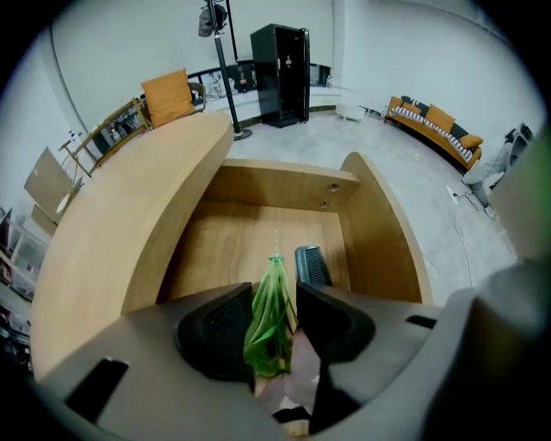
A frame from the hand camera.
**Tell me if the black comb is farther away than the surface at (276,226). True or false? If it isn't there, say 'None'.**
false

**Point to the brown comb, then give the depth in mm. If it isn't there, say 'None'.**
None

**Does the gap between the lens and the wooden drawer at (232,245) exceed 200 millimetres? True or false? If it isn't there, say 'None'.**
false

